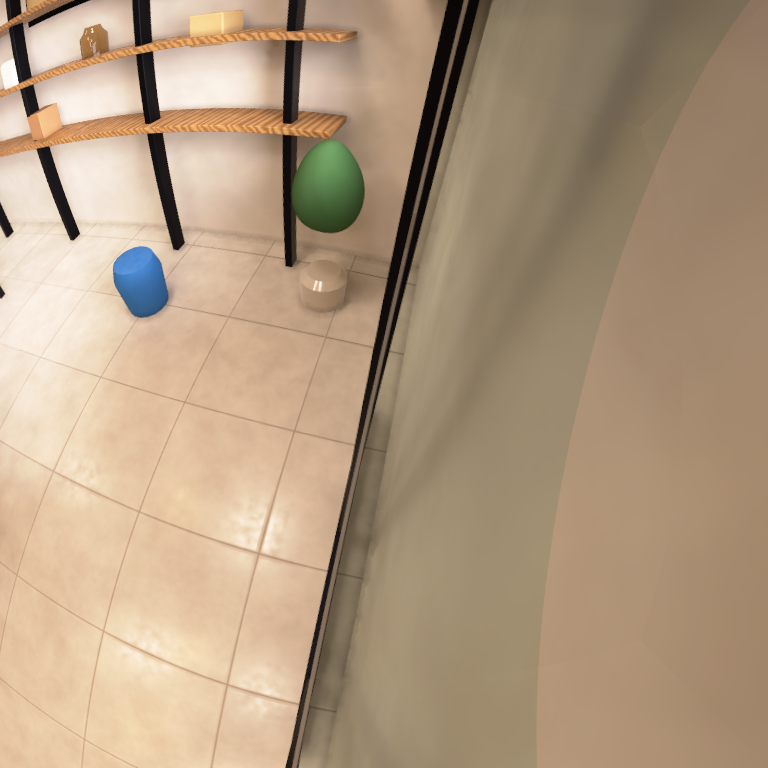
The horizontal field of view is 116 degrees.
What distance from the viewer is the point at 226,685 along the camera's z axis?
108.2cm

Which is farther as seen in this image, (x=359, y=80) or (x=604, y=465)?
(x=359, y=80)

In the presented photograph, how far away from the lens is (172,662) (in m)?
1.082

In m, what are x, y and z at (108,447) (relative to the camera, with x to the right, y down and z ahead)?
(-1.375, 0.317, 1.530)

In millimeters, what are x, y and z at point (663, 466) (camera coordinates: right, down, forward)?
(122, 36, 132)

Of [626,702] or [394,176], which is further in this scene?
[394,176]

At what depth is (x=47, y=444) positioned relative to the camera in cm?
145.1

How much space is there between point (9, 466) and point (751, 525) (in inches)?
100.09

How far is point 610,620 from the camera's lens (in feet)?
0.427

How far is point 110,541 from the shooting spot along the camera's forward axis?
51.05 inches

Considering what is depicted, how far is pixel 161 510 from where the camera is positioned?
1.433 meters

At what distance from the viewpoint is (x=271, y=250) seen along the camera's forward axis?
8.039 ft

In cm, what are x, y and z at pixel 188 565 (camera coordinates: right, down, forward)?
(-82.6, 76.7, 133.0)

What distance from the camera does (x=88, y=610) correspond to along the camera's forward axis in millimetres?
1097

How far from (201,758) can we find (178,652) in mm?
498

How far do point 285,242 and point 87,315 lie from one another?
142.7 centimetres

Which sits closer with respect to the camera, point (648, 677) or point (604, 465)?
point (648, 677)

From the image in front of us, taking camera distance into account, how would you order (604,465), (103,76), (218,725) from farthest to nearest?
(103,76) → (218,725) → (604,465)

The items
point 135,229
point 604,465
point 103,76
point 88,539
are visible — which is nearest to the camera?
point 604,465

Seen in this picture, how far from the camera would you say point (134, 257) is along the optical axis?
5.804ft

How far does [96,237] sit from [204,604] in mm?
2915

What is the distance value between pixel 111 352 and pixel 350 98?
1.959 m

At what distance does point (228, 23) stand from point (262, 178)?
106.5cm
